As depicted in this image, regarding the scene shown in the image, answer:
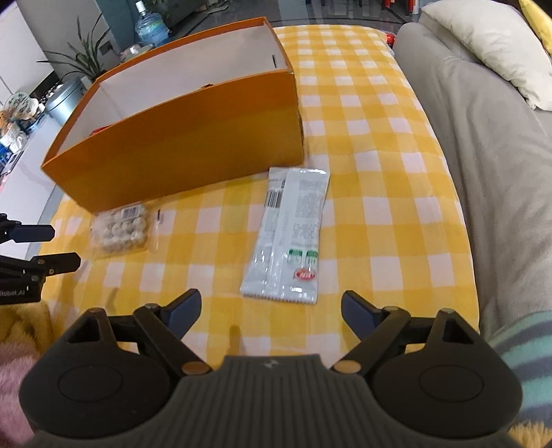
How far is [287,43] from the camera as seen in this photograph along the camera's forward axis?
1.473 ft

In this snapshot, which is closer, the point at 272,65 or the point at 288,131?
the point at 288,131

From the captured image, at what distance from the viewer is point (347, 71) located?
1.186 ft

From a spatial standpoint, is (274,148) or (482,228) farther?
(482,228)

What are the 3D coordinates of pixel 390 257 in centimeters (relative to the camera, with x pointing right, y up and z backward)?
(10.4, -2.2, -21.0)

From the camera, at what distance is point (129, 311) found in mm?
228

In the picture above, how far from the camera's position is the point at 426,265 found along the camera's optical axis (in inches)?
7.87

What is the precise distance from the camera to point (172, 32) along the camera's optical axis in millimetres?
1932

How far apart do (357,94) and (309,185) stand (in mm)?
196

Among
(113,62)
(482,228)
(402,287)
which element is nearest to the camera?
(402,287)

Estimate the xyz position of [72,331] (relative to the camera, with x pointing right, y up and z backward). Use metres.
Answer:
(-0.066, -0.033, -0.062)

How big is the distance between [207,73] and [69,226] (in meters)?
0.321

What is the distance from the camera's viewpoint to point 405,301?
0.190 m

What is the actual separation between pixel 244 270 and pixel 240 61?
322 millimetres

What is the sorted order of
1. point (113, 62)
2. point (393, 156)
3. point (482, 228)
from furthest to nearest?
point (113, 62)
point (482, 228)
point (393, 156)

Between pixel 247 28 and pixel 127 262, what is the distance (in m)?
0.356

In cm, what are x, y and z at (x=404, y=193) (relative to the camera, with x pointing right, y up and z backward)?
(13.4, 4.1, -23.7)

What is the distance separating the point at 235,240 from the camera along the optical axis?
9.67 inches

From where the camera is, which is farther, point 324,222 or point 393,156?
point 393,156

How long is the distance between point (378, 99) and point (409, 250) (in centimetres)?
23.3

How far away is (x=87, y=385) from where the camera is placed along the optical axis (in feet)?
0.135

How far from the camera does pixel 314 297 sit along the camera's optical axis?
202 millimetres

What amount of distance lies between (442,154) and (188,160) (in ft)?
0.968
